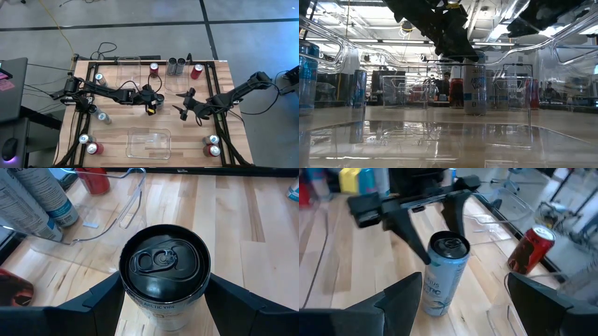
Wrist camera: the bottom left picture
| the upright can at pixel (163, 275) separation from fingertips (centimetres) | 2 |
